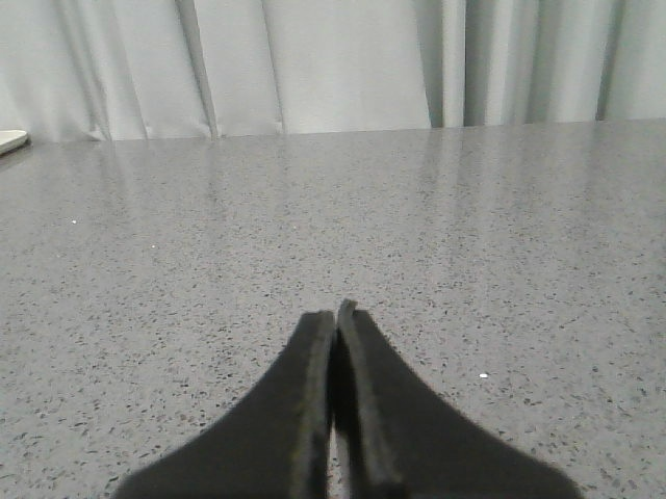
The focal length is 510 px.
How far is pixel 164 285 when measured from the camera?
0.319 m

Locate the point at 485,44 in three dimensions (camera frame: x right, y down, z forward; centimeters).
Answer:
(19.4, -23.4, 65.8)

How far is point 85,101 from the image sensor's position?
2.199 ft

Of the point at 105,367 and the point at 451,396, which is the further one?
the point at 105,367

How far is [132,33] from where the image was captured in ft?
2.062

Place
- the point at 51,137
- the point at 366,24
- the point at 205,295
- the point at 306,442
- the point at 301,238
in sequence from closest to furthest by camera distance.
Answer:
1. the point at 306,442
2. the point at 205,295
3. the point at 301,238
4. the point at 366,24
5. the point at 51,137

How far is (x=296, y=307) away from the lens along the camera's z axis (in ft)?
0.946

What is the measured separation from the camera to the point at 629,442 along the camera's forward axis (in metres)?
0.193

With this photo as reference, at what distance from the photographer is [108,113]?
67.8 centimetres

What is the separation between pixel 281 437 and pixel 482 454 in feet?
0.085

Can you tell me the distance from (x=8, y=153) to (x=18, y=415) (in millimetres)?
542

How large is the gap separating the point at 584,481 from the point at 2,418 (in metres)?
0.232

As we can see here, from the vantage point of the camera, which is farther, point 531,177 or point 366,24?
point 366,24

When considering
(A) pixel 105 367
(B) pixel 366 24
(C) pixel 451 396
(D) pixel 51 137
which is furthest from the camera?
(D) pixel 51 137

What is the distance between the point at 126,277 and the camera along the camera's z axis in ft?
1.087

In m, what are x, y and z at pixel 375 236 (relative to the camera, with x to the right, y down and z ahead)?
(0.030, 0.007, 0.371)

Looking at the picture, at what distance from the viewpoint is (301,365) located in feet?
0.303

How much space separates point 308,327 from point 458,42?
607 mm

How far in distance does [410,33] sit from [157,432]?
553 mm

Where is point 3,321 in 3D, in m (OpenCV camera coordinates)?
(-0.185, 0.054, 0.289)

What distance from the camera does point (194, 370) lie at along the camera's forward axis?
24.2 cm

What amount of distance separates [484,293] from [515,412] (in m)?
0.093
